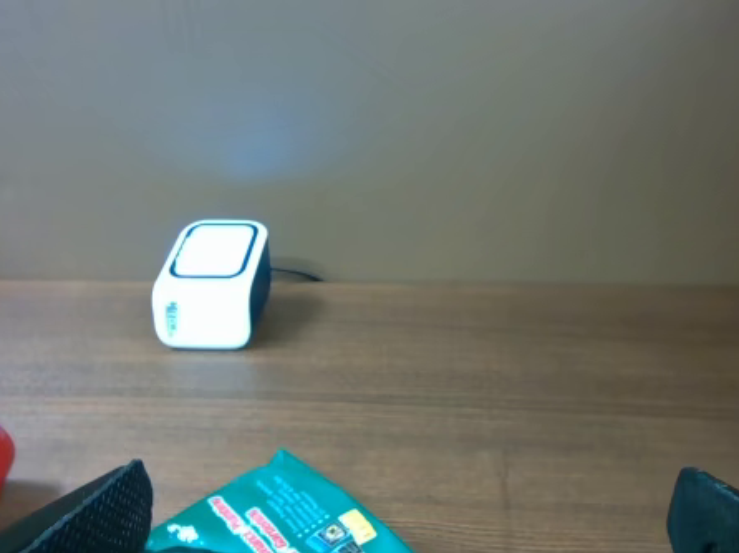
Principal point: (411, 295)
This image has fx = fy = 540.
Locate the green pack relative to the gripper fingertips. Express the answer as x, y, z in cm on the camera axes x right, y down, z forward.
-6.9, 9.1, 18.5
